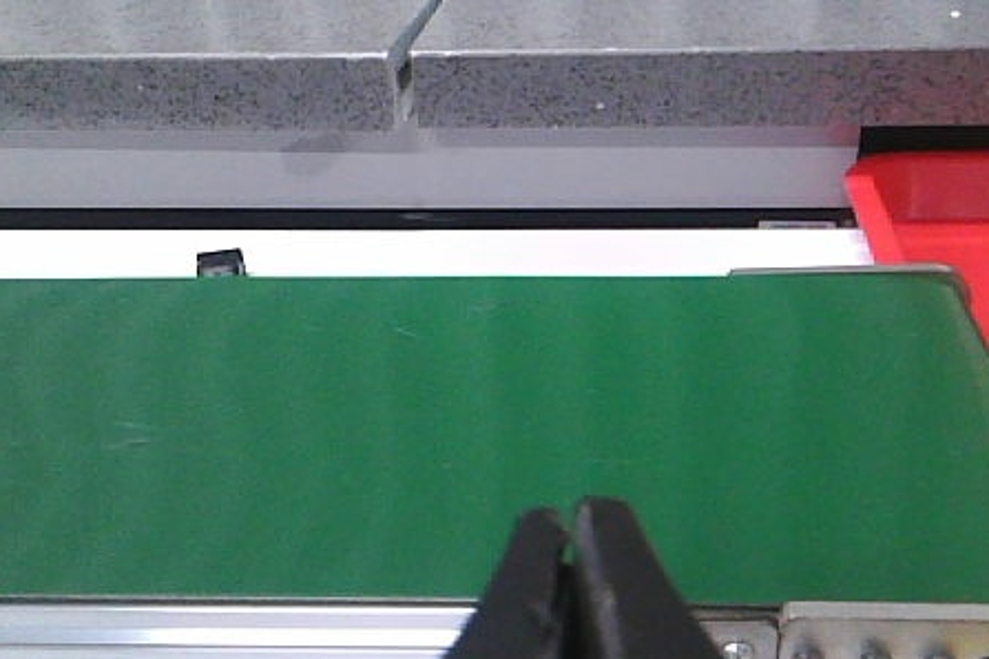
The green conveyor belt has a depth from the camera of 295 mm.
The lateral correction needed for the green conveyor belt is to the right.
